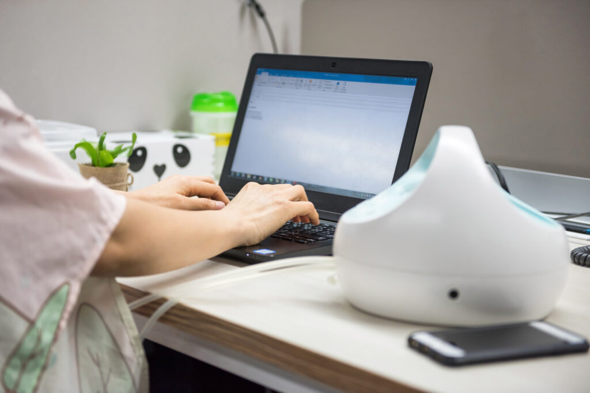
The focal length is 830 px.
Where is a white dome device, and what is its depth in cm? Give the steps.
Pixel: (450, 245)
Opposite edges: (336, 231), (567, 260)
Size in pixels = √((567 − 336)² + (260 − 231)²) = 233 px
Physical size ≈ 18.5 cm
Depth = focal length × physical size ÷ size in pixels = 830 × 18.5 ÷ 233 = 65.9 cm
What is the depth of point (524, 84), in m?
1.057
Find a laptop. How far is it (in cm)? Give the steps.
Pixel: (322, 138)
Opposite edges: (221, 255), (400, 60)
Size in pixels = √((400 − 221)² + (255 − 60)²) = 265 px
Physical size ≈ 31.3 cm
Depth = focal length × physical size ÷ size in pixels = 830 × 31.3 ÷ 265 = 98.0 cm
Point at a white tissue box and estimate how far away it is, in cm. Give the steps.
Pixel: (143, 155)
Opposite edges: (42, 136), (212, 161)
Size in pixels = √((212 − 42)² + (161 − 136)²) = 172 px
Physical size ≈ 25.7 cm
Depth = focal length × physical size ÷ size in pixels = 830 × 25.7 ÷ 172 = 124.0 cm
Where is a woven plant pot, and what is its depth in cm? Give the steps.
Pixel: (109, 175)
Opposite edges: (78, 167), (132, 179)
Size in pixels = √((132 − 78)² + (179 − 167)²) = 55 px
Physical size ≈ 6.8 cm
Depth = focal length × physical size ÷ size in pixels = 830 × 6.8 ÷ 55 = 102.6 cm
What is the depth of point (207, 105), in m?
1.416
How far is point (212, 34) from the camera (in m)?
1.517
